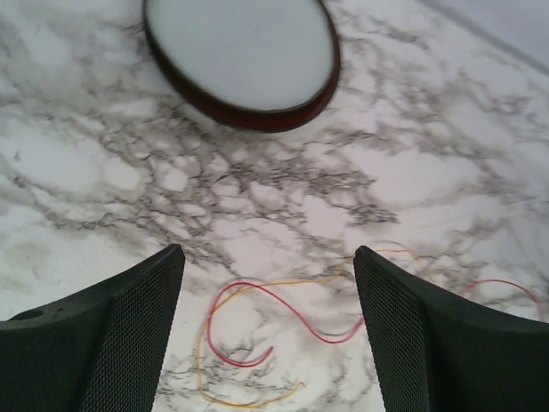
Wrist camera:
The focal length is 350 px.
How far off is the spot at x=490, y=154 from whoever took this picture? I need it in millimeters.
Depth: 489 mm.

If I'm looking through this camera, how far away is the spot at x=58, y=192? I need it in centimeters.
It's roughly 28 cm from the lens.

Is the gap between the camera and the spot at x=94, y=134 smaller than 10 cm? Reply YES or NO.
NO

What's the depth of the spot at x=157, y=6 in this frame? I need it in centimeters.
Maybe 30 cm.

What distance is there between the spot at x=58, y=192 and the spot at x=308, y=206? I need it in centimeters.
Looks like 22 cm.

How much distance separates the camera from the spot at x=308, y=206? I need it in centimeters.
I'd estimate 36 cm.

